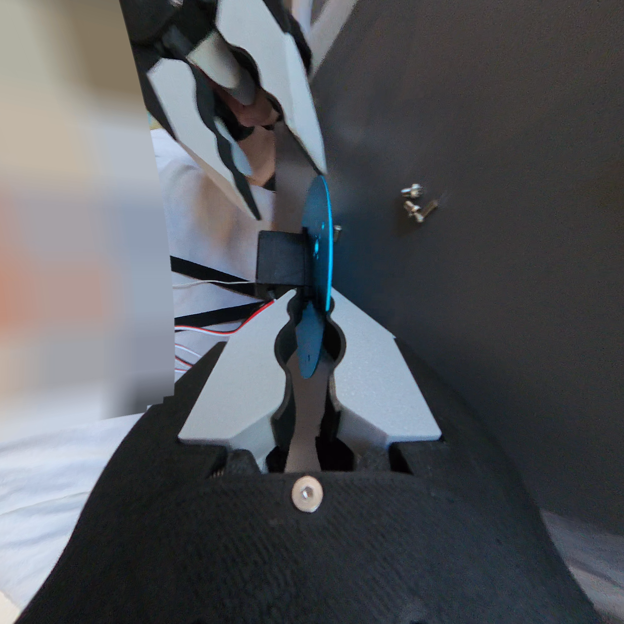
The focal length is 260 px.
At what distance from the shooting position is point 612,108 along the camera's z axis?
0.065 m

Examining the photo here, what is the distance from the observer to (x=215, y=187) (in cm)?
29.6

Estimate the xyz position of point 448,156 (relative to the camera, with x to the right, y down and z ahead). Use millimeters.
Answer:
(54, -62, 104)

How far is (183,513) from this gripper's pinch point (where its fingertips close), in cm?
11.9

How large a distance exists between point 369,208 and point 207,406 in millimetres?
127

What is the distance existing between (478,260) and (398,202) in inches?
2.03

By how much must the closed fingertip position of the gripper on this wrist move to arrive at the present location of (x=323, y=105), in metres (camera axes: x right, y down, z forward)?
(0.010, -0.147, 0.049)

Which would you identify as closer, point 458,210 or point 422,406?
point 422,406

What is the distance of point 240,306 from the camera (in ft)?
0.884

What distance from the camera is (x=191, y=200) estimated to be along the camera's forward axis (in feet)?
0.951

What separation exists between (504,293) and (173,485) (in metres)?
0.104

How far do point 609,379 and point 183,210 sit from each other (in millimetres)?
332

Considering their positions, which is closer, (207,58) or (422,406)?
(422,406)

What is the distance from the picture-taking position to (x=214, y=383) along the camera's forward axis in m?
0.078

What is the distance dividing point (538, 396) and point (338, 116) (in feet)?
0.651

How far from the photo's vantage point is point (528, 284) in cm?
7.8

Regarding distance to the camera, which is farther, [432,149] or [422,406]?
[432,149]

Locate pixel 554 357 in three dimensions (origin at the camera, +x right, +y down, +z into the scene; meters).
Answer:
(0.067, 0.012, 0.072)

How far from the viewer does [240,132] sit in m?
0.213

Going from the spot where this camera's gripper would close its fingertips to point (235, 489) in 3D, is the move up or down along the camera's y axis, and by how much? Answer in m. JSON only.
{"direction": "down", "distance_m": 0.048}

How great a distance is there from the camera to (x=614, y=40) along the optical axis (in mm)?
65

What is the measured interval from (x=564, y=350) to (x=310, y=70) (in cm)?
23.6

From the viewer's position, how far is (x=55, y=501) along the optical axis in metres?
0.226

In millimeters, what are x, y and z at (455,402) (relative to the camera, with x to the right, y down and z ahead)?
(40, 25, 72)

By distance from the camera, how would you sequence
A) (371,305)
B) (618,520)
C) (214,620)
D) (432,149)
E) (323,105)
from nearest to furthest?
1. (214,620)
2. (618,520)
3. (432,149)
4. (371,305)
5. (323,105)

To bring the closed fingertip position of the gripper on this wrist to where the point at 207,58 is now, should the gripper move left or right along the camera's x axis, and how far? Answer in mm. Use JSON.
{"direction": "left", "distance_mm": 60}

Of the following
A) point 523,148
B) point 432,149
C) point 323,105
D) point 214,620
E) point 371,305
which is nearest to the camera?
point 214,620
